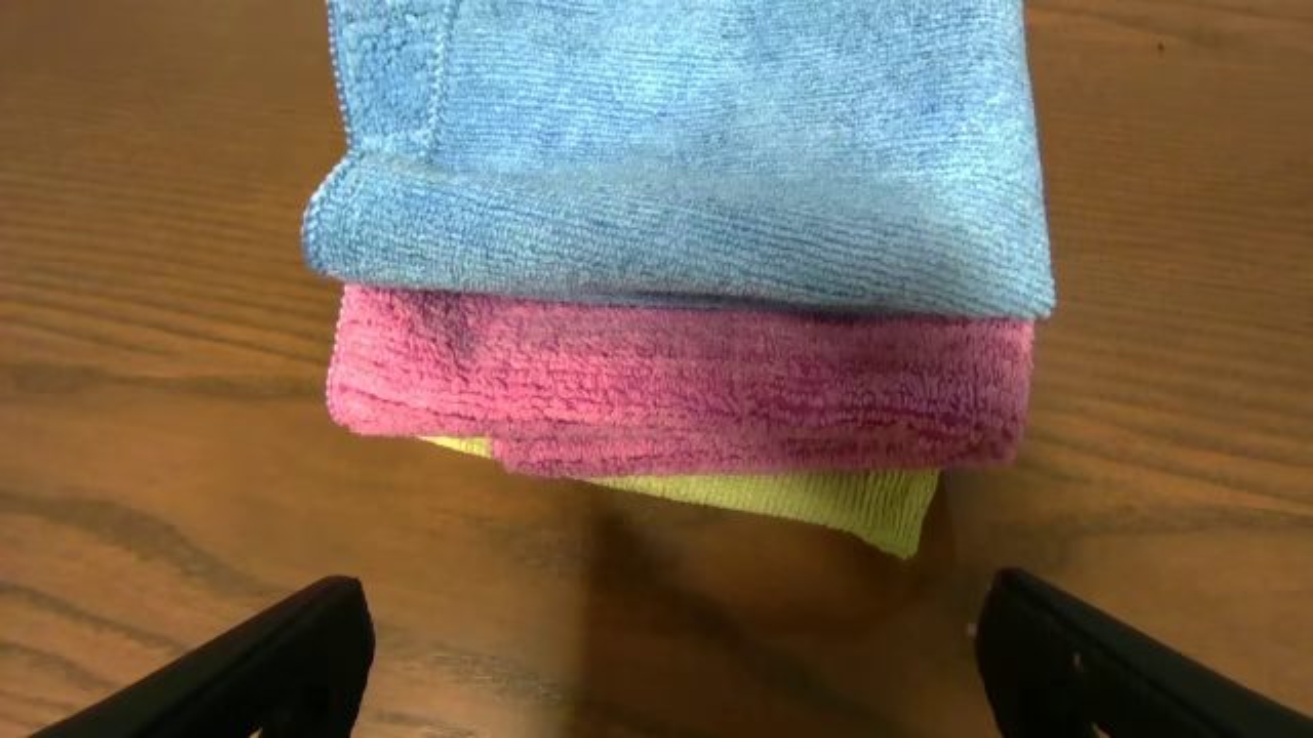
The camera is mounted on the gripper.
### Sanity check: how long is the pink-magenta cloth near (608, 390) really? Roughly is fine. Tell me briefly.
Roughly 15 cm.

### Can you tell how far the blue cloth near (712, 152) is from the camera? Roughly is fine. Tell me briefly.
The blue cloth near (712, 152) sits about 14 cm away.

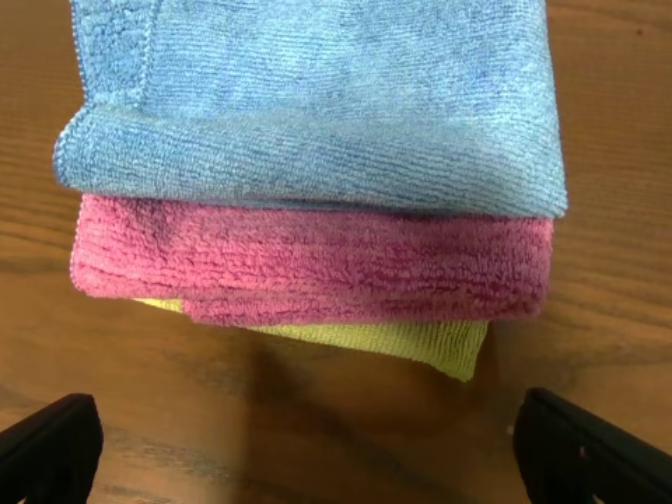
### Can you tell how far the pink-magenta cloth near (259, 266) is from the camera? Roughly is fine. Tell me briefly.
The pink-magenta cloth near (259, 266) sits about 14 cm away.

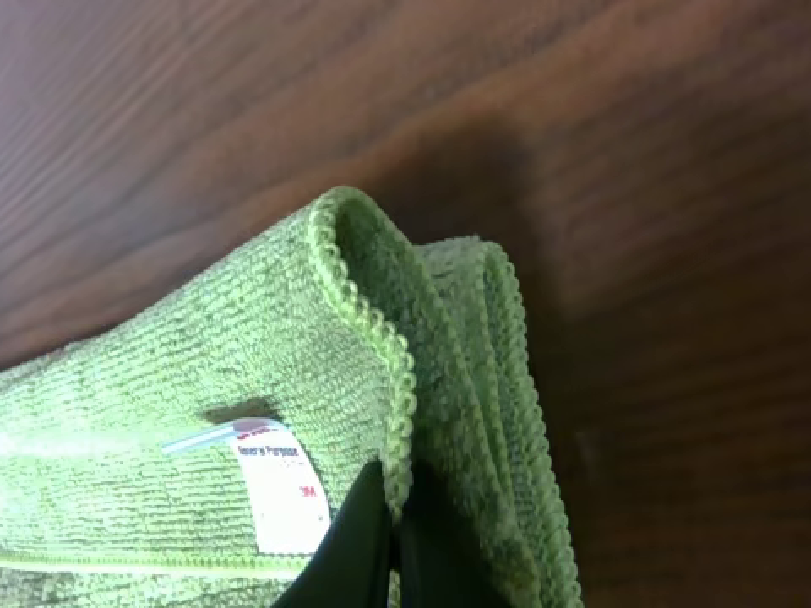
### Can you tell how far the white label is from the camera? Roughly is fine. Tell me briefly.
The white label sits about 12 cm away.

